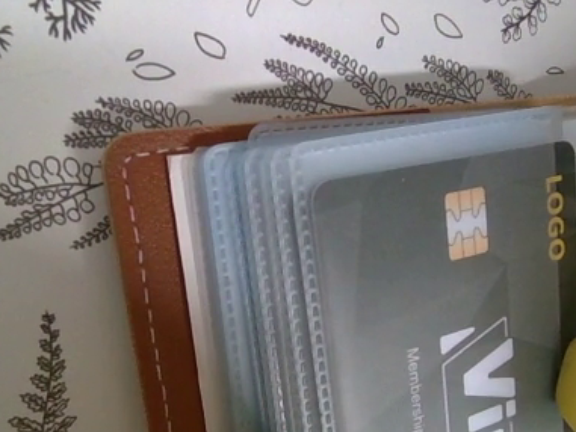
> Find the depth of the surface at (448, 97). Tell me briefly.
116 mm.
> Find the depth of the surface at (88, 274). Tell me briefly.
87 mm.
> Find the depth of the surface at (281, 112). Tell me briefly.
101 mm.
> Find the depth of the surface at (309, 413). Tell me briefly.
84 mm.
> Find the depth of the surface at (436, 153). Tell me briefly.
92 mm.
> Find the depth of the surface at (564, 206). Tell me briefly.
105 mm.
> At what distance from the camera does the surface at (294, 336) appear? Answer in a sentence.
That's 83 mm.
